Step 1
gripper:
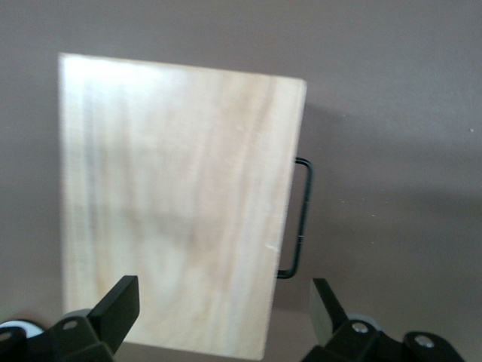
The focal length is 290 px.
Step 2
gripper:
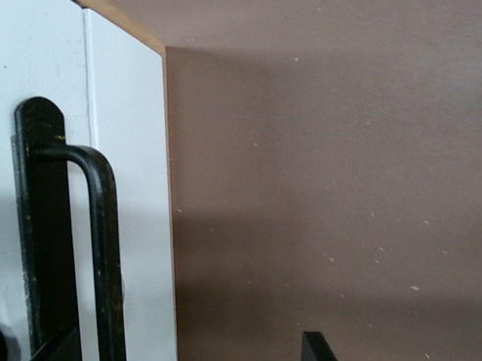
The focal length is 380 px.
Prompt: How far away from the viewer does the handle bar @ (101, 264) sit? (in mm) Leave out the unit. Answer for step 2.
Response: 160

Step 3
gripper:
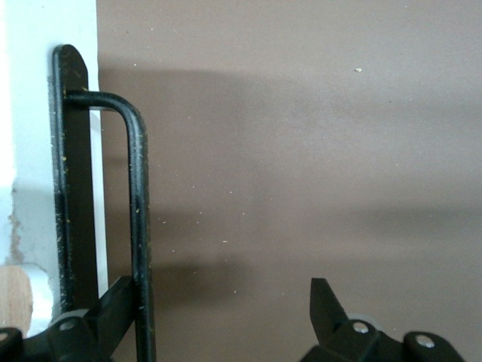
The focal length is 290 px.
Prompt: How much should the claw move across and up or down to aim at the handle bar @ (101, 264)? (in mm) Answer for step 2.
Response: left: 37 / up: 39

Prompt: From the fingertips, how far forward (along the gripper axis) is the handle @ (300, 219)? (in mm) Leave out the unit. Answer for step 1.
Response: 370

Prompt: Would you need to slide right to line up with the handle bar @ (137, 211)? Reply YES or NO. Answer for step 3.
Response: NO

